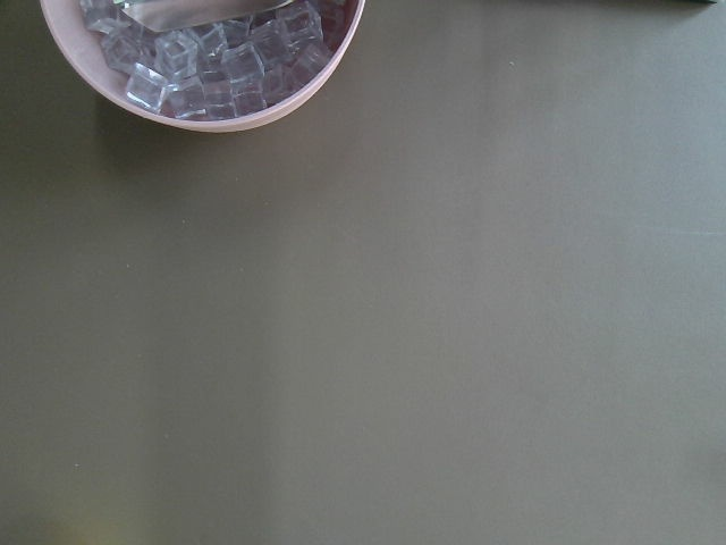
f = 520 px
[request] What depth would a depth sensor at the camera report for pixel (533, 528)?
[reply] 16.2 inches.
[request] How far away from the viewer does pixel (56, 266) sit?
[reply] 15.9 inches.
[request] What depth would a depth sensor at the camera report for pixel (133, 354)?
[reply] 15.9 inches.
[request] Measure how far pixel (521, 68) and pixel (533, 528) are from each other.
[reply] 14.3 inches.
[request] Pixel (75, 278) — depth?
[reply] 15.9 inches.
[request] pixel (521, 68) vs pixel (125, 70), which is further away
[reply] Pixel (521, 68).
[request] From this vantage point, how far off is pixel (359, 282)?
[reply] 16.2 inches.
